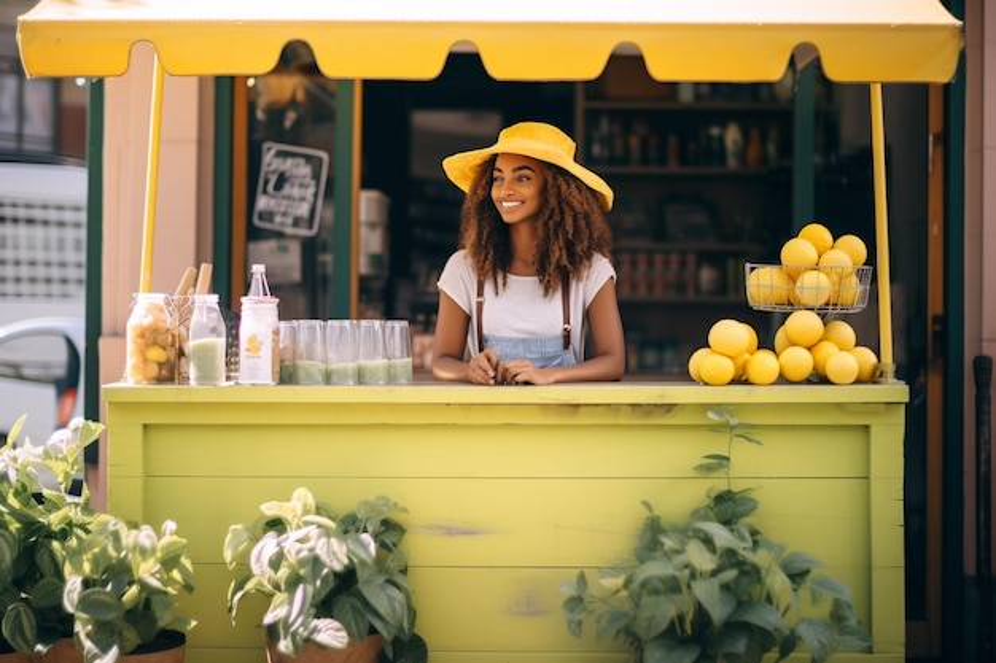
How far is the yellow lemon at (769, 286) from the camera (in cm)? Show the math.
Edge pixels: (745, 284), (792, 284)
Physical span ≈ 14.4 cm
Span in the image = 792 - 745 = 47 px
Focal length ≈ 1290 px
Distance from the camera = focal length × physical span / span in the image = 1290 × 14.4 / 47 = 395.2 cm
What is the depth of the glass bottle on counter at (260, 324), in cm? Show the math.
Edge pixels: (259, 264), (258, 384)
Physical span ≈ 35.3 cm
Span in the image = √((259 - 258)² + (384 - 264)²) = 120 px
Distance from the camera = focal length × physical span / span in the image = 1290 × 35.3 / 120 = 379.5 cm
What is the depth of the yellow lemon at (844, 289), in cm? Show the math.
Edge pixels: (853, 272), (853, 306)
Physical span ≈ 10.4 cm
Span in the image = 306 - 272 = 34 px
Distance from the camera = focal length × physical span / span in the image = 1290 × 10.4 / 34 = 394.6 cm
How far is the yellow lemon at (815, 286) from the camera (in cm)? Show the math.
Edge pixels: (793, 288), (833, 288)
Physical span ≈ 12.1 cm
Span in the image = 833 - 793 = 40 px
Distance from the camera = focal length × physical span / span in the image = 1290 × 12.1 / 40 = 390.2 cm
